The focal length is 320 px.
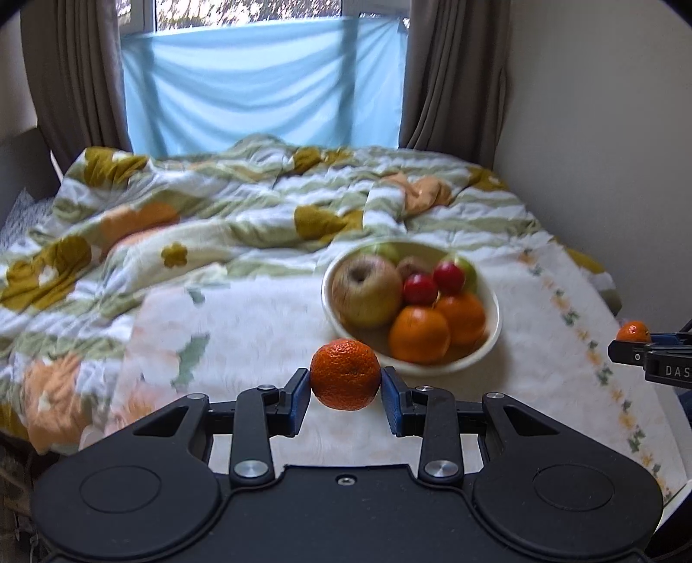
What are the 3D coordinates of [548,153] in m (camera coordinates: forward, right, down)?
(0.896, 0.718, -0.533)

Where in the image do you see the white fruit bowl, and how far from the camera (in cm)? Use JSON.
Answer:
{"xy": [493, 329], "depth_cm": 30.0}

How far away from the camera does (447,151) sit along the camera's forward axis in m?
1.31

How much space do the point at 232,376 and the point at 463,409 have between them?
0.793 feet

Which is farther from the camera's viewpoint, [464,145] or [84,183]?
[464,145]

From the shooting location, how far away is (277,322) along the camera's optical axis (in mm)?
333

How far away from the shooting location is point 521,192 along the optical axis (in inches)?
43.52

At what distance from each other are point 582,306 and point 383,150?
100.9 cm

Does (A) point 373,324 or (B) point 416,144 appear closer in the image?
(A) point 373,324

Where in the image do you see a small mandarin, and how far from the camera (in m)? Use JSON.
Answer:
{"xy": [345, 373], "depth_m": 0.125}

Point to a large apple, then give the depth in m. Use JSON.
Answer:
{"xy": [368, 295], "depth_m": 0.286}

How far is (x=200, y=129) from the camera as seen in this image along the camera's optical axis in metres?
1.19

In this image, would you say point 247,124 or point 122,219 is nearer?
point 122,219

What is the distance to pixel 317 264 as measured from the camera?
0.65 meters

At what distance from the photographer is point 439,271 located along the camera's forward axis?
307 mm

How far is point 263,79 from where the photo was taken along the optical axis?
110.1cm

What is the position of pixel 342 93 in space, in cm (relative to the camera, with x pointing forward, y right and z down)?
(120.8, -1.9, -92.6)

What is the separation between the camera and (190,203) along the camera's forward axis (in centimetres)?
76.5

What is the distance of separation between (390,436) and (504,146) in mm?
1341

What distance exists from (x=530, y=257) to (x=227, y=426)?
1.606ft
